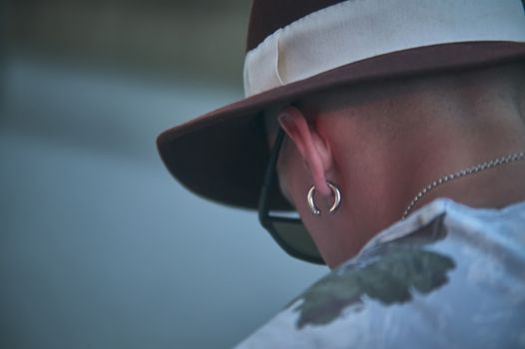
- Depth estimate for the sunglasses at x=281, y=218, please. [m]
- 0.773m or so.
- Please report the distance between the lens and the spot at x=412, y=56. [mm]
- Approximately 579mm.
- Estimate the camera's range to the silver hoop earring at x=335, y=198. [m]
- It's roughly 0.615m from the lens.
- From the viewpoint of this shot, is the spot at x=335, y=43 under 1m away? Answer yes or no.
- Yes
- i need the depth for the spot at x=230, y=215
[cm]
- It's roughly 105.1cm from the lens.
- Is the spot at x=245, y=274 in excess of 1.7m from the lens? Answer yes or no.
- No
